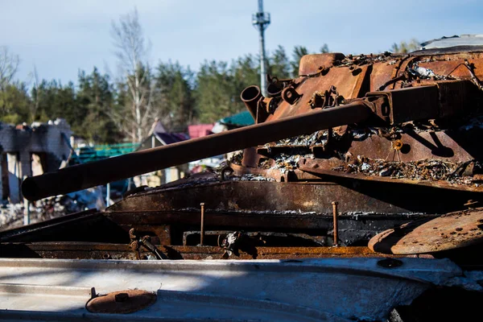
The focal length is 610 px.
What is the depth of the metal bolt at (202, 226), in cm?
421.1
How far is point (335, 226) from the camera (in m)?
3.85
